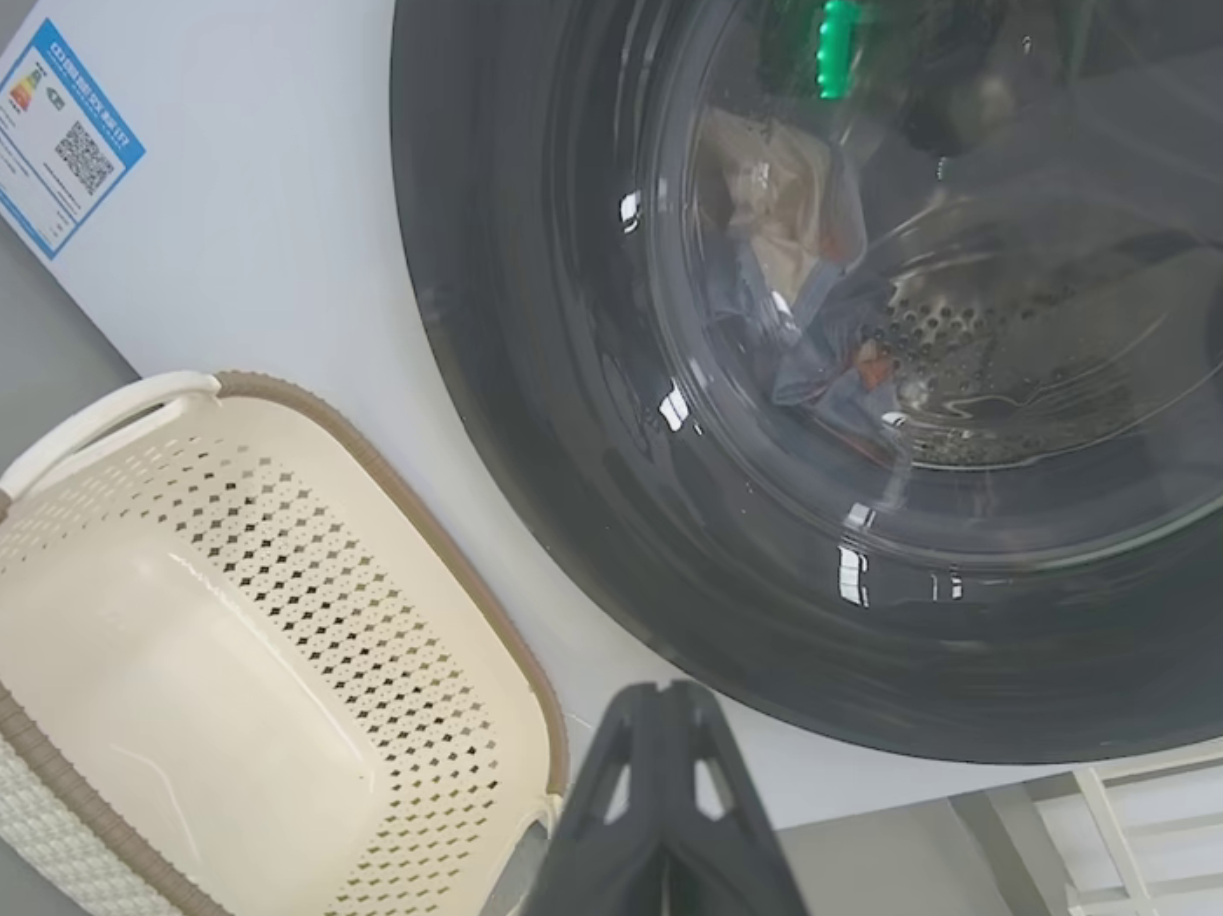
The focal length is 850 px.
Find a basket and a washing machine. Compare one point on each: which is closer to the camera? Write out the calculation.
Basket: pixel (225, 698), depth ≈ 48.1 cm
Washing machine: pixel (1155, 205), depth ≈ 33.2 cm
Depths: 33.2 < 48.1
Closer: washing machine
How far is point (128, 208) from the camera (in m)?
0.414
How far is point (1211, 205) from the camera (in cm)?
31.9
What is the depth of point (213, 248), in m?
0.414
